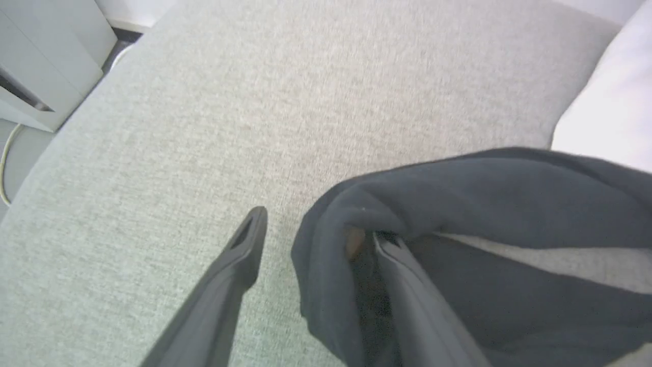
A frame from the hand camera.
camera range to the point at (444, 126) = 155 millimeters
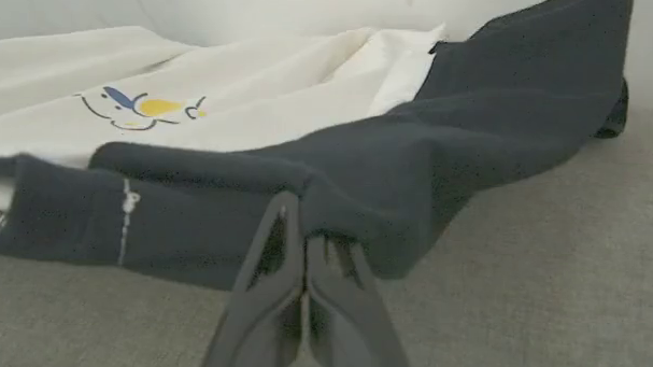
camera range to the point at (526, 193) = 252 millimeters
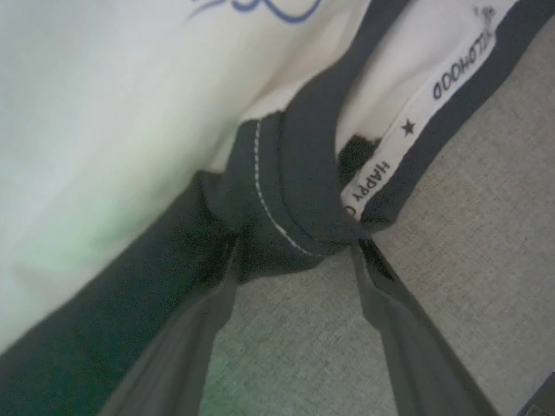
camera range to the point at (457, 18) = 82 millimeters
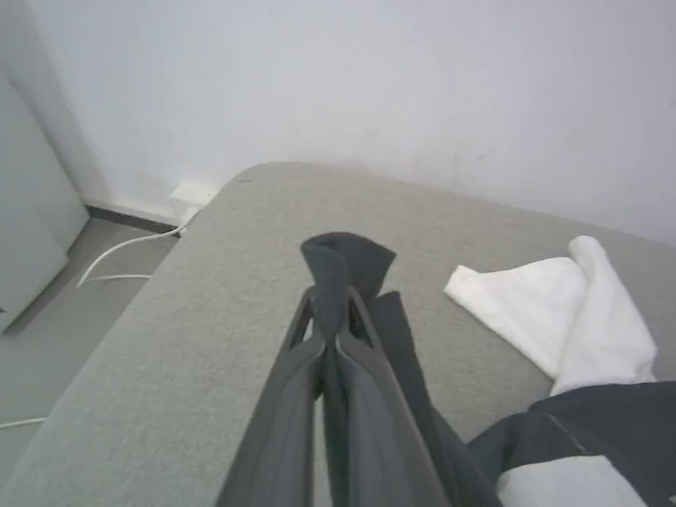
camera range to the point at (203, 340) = 273 millimeters
